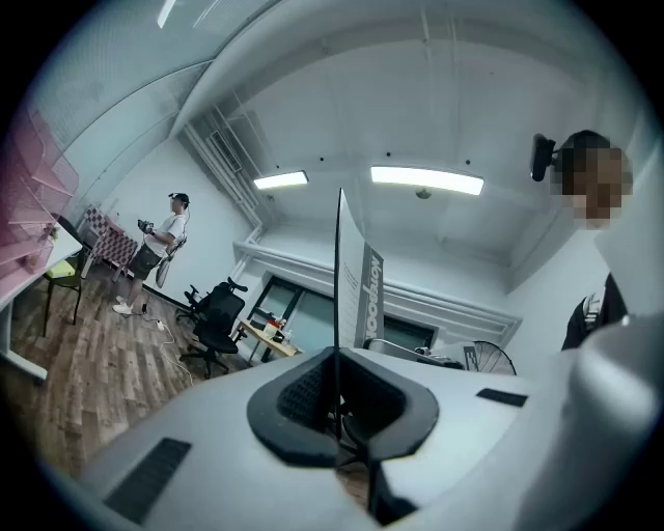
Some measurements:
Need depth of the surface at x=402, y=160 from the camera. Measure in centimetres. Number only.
181.4

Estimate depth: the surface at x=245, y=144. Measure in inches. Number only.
96.0

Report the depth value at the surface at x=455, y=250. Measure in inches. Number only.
95.3

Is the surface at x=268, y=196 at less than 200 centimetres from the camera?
No

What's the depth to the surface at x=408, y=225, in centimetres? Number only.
272.7

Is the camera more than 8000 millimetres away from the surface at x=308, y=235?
No

